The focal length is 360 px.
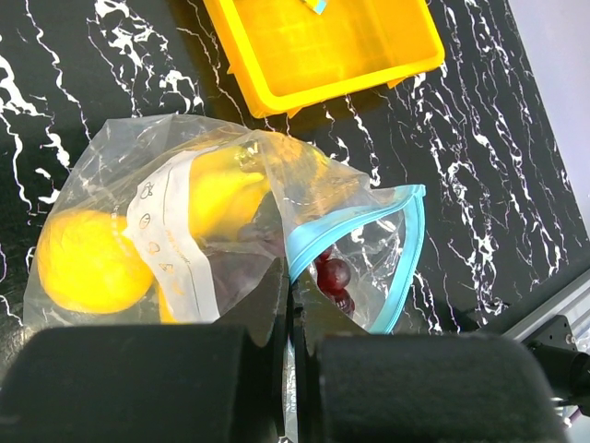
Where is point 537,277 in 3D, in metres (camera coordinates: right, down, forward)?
(0.361, 0.078, 0.532)

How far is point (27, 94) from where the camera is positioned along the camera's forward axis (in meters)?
0.289

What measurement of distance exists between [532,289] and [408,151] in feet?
0.941

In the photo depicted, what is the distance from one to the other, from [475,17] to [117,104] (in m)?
0.533

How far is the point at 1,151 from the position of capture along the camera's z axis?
27.8cm

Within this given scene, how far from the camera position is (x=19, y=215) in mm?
277

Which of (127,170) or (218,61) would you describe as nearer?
(127,170)

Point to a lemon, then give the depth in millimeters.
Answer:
[87,263], 225 millimeters

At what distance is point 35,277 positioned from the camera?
27.0 centimetres

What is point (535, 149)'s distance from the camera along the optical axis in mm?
567

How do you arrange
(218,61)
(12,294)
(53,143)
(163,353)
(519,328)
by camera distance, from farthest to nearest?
(519,328), (218,61), (53,143), (12,294), (163,353)

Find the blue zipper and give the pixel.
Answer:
(406, 267)

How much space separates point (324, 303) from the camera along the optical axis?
0.336 feet

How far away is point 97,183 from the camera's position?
0.931 ft

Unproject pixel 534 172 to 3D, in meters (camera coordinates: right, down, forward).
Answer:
(0.373, -0.083, 0.558)

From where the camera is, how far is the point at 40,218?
0.926 feet

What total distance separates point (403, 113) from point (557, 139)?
331 mm

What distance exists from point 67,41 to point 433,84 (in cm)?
42.7

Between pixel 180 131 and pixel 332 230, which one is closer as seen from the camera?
pixel 332 230
